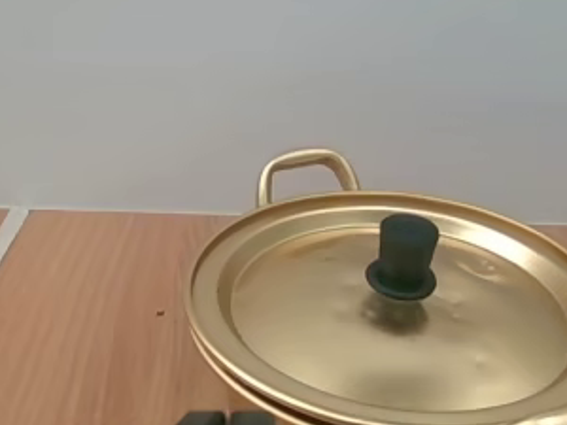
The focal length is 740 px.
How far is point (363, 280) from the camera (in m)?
0.29
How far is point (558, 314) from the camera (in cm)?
29.1
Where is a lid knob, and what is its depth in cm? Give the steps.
Pixel: (401, 276)
Edge pixels: (400, 299), (404, 214)
Apparent size = √((404 - 400)² + (299 - 214)²) = 85 px
True size ≈ 3.3 cm
Depth = focal length · true size / apparent size = 740 · 3.3 / 85 = 28.7 cm
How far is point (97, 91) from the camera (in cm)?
45.5
